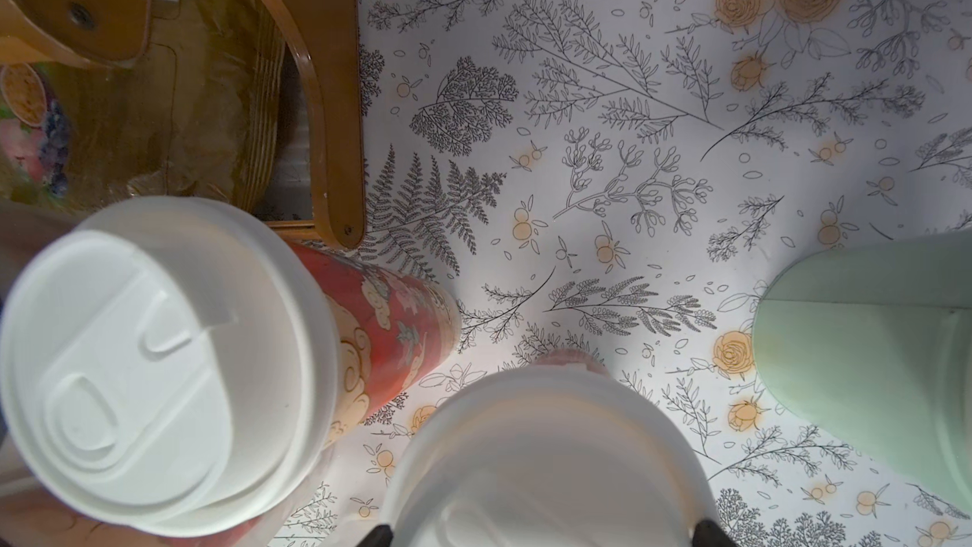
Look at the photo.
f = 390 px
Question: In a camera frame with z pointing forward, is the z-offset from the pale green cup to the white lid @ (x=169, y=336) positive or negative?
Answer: negative

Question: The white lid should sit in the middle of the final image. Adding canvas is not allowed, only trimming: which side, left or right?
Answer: right

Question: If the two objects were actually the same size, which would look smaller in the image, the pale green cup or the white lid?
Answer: the pale green cup

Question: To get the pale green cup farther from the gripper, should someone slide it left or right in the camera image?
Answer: right

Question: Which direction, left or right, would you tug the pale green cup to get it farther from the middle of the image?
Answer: right

